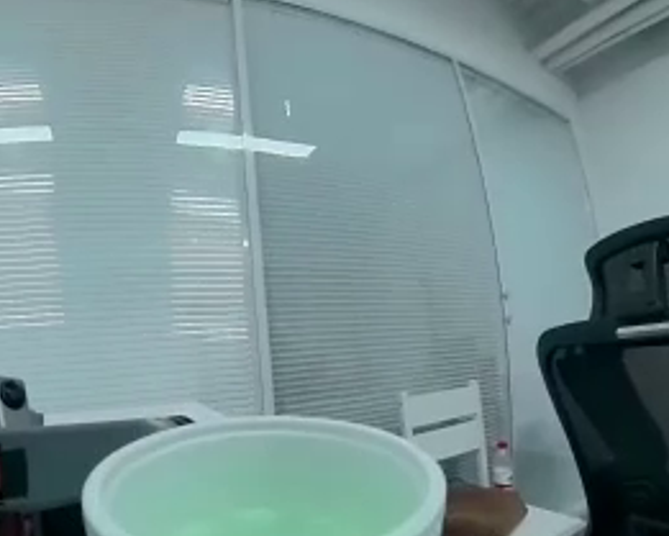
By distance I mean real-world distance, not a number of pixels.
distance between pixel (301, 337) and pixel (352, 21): 1.37 metres.
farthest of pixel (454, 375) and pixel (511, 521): Pixel (454, 375).
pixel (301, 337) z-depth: 1.13 metres.
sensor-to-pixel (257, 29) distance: 1.37 metres.
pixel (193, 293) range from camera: 1.03 metres.
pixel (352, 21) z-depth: 1.62 metres.
